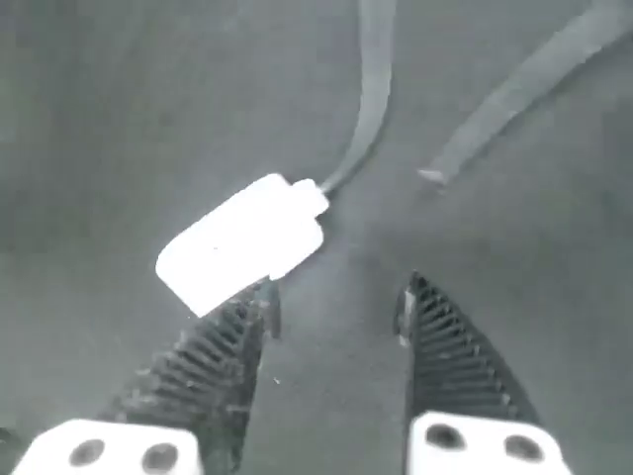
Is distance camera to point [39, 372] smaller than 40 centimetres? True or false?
true
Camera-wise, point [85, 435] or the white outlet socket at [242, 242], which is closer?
point [85, 435]
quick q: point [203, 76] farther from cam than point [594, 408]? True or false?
false
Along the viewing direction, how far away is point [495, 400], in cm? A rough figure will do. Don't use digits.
nine centimetres
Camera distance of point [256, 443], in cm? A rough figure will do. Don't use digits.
twenty-one centimetres
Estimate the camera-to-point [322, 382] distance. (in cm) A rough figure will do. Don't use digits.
nineteen centimetres
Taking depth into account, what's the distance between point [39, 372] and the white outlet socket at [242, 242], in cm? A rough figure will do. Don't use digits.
eleven centimetres
